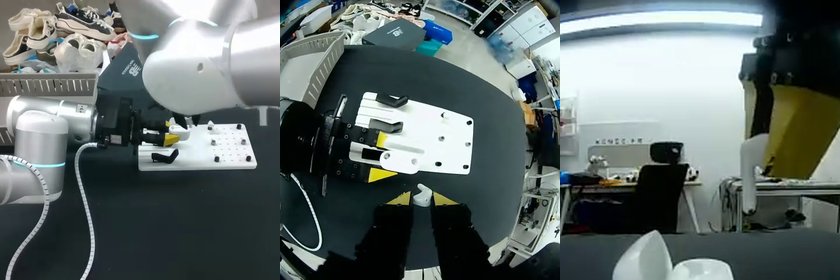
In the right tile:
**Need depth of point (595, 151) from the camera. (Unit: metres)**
About 3.08m.

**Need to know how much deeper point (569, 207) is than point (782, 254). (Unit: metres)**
About 2.14m.

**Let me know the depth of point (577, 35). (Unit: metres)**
About 3.26m.

